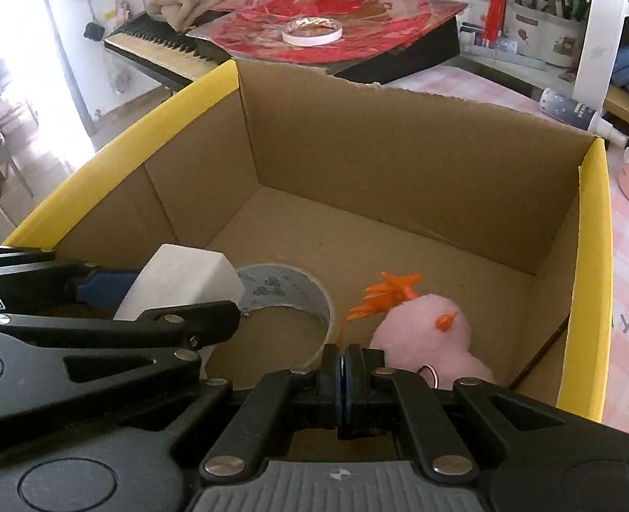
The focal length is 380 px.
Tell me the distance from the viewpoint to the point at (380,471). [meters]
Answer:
Looks like 0.054 metres.
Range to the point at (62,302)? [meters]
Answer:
0.142 metres from the camera.
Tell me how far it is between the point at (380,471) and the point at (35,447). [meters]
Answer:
Looks like 0.064 metres.
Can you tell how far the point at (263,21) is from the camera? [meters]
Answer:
Around 0.508 metres.
